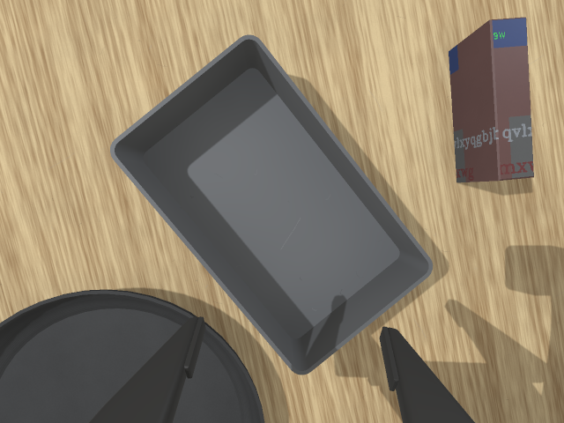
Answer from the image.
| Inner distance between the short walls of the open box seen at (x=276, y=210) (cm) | 15.3 |
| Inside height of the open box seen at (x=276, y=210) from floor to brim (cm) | 4.0 |
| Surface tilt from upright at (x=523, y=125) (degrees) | 90 |
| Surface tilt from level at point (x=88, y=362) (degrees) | 0 |
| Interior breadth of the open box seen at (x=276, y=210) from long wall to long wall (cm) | 9.1 |
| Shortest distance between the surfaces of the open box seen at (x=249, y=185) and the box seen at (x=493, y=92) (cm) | 5.4 |
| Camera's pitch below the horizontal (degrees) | 86 |
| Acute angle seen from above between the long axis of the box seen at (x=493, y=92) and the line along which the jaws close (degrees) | 82 |
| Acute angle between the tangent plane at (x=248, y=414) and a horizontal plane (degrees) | 34 |
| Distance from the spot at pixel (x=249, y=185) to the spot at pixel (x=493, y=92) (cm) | 14.4 |
